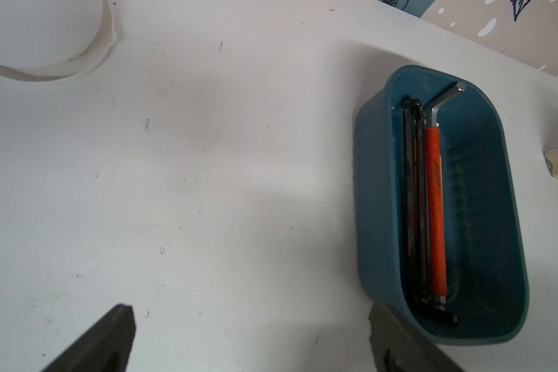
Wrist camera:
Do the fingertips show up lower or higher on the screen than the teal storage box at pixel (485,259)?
lower
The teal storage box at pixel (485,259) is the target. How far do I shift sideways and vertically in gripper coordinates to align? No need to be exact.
right 252 mm and down 121 mm
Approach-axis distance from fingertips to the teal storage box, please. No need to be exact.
144 mm
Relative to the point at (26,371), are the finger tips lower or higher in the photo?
higher
